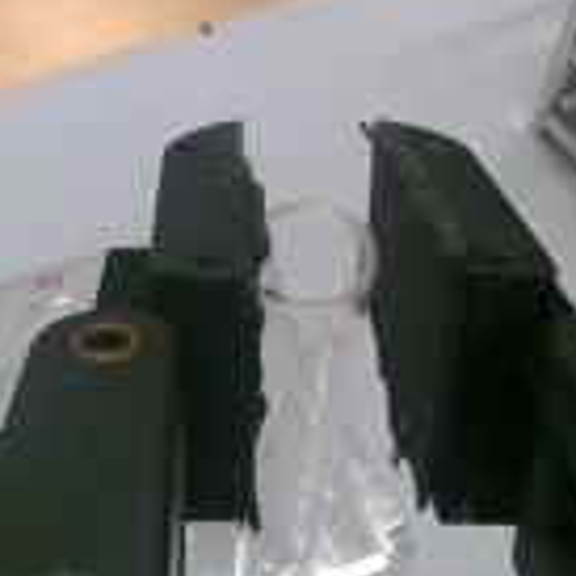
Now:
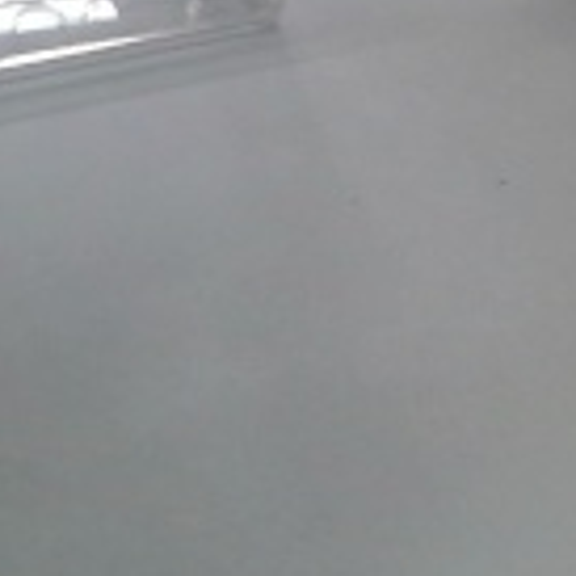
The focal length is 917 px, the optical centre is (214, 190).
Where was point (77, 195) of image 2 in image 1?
out of view
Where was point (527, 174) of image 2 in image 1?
out of view
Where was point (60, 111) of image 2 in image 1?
out of view
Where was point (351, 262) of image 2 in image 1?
out of view
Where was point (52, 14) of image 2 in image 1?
out of view
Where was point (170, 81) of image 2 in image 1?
out of view
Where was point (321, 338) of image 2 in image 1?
out of view
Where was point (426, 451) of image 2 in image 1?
out of view
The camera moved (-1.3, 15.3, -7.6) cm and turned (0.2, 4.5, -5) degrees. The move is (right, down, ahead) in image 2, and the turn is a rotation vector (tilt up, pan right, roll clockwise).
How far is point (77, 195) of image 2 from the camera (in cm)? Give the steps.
Same point in image 1: out of view, so can't triangulate
Depth ≈ 23.1 cm
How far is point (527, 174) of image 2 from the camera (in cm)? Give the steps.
Same point in image 1: out of view, so can't triangulate
Depth ≈ 25.5 cm
